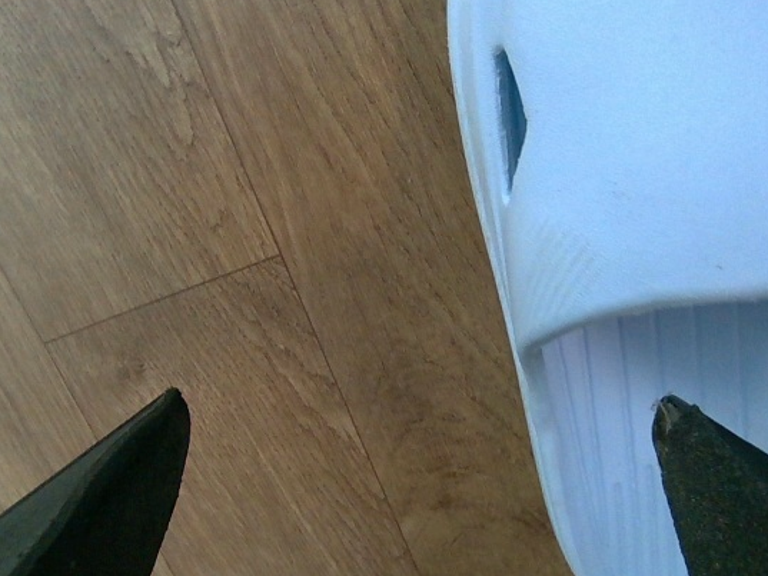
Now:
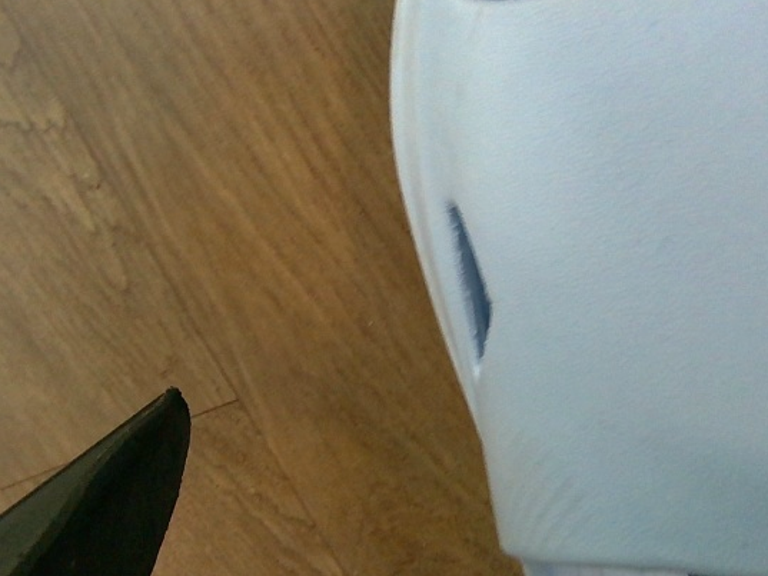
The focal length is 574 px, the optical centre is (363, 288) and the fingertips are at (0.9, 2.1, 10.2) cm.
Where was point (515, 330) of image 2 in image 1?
[547, 134]
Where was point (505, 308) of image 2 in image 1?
[540, 118]
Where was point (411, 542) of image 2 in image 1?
[422, 400]
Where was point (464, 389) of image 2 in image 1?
[487, 241]
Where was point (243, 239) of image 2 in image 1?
[304, 98]
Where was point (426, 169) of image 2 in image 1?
[477, 23]
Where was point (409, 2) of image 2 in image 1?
out of view
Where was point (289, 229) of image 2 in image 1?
[347, 89]
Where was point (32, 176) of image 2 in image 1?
[118, 32]
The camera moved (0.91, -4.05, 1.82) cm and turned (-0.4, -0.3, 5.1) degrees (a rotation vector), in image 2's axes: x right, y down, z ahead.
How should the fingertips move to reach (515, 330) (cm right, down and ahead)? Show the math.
In image 1: (547, 134)
Lens distortion: small
Without the rotation = (547, 134) rotated by (0.4, 0.3, -5.1) degrees = (536, 113)
Disparity in y = 113 - 330 = -217 px
Pixels from centre = 113 - 288 = -175 px
Depth = (focal length · move down - pixels from centre · move ahead) / disparity = (574 · (-4.05) - (-175) · 1.82) / (-217) = (-2324.7 - (-318.5)) / (-217) = -2006.2 / (-217) = 9.2 cm
Right of the camera = (x - centre x) · depth / focal length = (515 - 363) · 9.2 / 574 = 2.4 cm
Down from the camera = (y - centre y) · depth / focal length = (330 - 288) · 9.2 / 574 = 0.7 cm
Offset = (right, down, depth) - fingertips = (2.4, 0.7, 9.2) - (0.9, 2.1, 10.2) = (1.5, -1.4, -1.0) cm
Between the fingers? maybe
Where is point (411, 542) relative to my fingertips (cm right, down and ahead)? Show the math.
In image 1: (422, 400)
Lens distortion: small
Without the rotation = (422, 400) rotated by (0.4, 0.3, -5.1) degrees = (434, 390)
Disparity in y = 390 - 542 = -152 px
Pixels from centre = 390 - 288 = 102 px
Depth = (focal length · move down - pixels from centre · move ahead) / disparity = (574 · (-4.05) - 102 · 1.82) / (-152) = (-2324.7 - 185.64) / (-152) = -2510.34 / (-152) = 16.5 cm
Right of the camera = (x - centre x) · depth / focal length = (411 - 363) · 16.5 / 574 = 1.4 cm
Down from the camera = (y - centre y) · depth / focal length = (542 - 288) · 16.5 / 574 = 7.3 cm
Offset = (right, down, depth) - fingertips = (1.4, 7.3, 16.5) - (0.9, 2.1, 10.2) = (0.5, 5.2, 6.3) cm
Between the fingers? no
